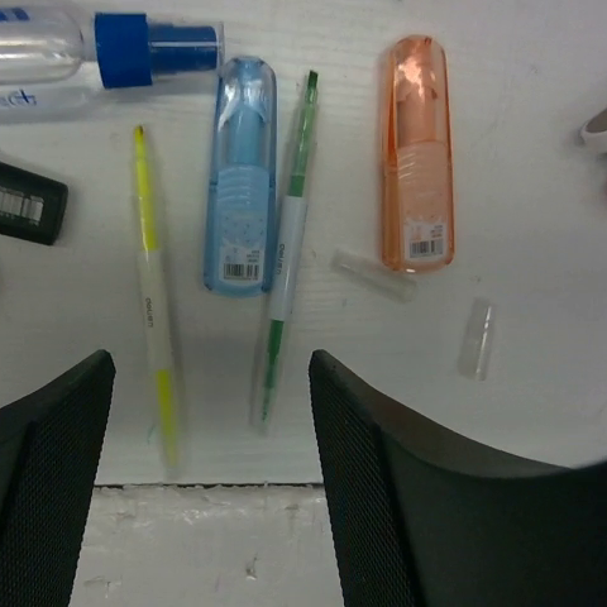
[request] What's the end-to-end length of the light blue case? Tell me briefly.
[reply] 0.086 meters or so.
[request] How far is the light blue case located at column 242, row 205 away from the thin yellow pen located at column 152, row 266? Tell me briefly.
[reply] Looks like 0.043 meters.
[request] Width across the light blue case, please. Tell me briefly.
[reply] 0.023 meters
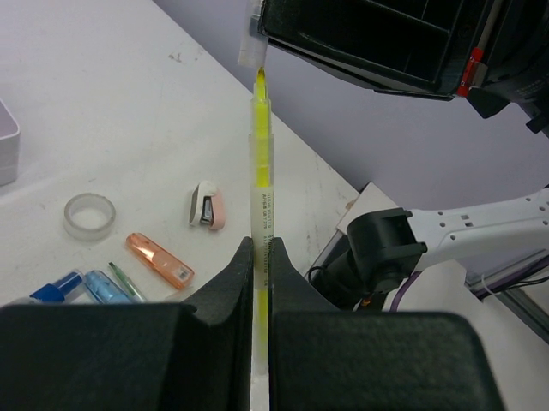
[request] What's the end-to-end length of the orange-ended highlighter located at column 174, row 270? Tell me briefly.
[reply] 0.085 meters or so.
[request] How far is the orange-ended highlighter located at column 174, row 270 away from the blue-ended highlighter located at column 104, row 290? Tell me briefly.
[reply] Looks like 0.073 meters.
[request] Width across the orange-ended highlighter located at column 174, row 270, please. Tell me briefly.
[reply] 0.023 meters
